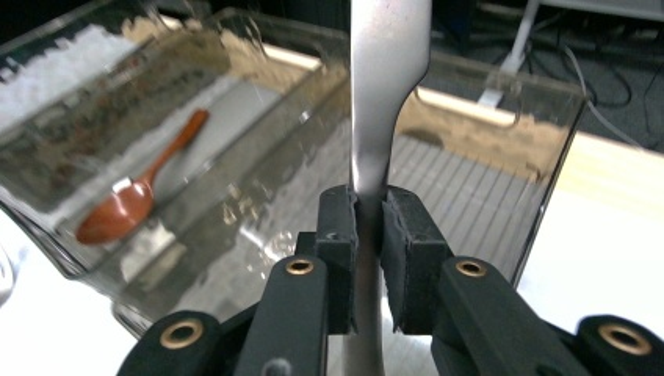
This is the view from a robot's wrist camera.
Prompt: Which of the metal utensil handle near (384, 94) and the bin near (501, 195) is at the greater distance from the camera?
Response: The bin, I'd say.

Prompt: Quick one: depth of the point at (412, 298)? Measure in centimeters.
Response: The depth is 7.4 cm.

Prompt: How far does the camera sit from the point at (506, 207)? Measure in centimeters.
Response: About 25.5 cm.

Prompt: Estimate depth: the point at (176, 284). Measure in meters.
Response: That's 0.190 m.

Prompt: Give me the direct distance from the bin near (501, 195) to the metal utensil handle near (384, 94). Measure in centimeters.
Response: It comes to 21.2 cm.

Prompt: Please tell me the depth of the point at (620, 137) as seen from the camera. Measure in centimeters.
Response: Approximately 110.4 cm.

